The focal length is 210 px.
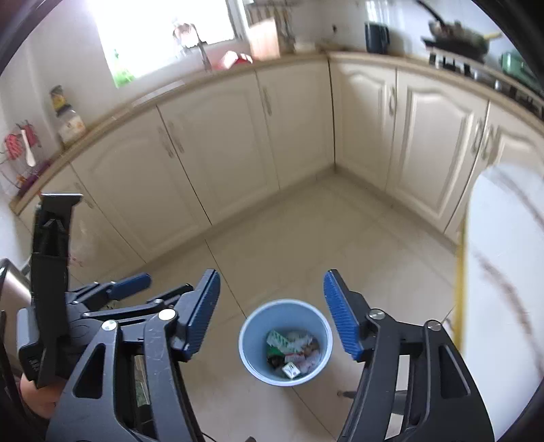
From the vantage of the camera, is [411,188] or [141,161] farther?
[411,188]

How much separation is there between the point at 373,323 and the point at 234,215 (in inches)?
42.54

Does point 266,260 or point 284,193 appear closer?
point 266,260

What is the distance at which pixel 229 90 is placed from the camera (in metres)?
0.72

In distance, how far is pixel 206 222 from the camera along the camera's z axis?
1033 millimetres

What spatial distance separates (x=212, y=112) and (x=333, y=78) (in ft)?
2.17

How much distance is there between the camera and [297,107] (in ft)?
3.06

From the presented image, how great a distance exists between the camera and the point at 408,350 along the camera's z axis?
0.06 m

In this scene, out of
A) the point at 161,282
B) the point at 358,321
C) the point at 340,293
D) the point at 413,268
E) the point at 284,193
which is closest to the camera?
the point at 358,321

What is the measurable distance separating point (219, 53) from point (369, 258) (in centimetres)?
141.2

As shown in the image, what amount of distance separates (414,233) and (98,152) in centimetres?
145.9

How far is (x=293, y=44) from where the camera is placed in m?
1.11

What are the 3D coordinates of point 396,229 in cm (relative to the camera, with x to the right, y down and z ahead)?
(65.1, 5.7, 94.4)

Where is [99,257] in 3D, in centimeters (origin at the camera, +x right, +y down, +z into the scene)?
(-82.2, 19.0, 76.3)

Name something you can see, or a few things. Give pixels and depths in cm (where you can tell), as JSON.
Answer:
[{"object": "bright window", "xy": [163, 30]}, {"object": "white marble-look worktop", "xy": [503, 258]}, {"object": "pale blue bin", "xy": [285, 342]}, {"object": "floor", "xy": [306, 238], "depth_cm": 102.9}]

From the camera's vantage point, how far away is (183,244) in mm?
1038

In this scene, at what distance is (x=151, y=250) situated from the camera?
92.5 cm

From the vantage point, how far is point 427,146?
2.150 feet
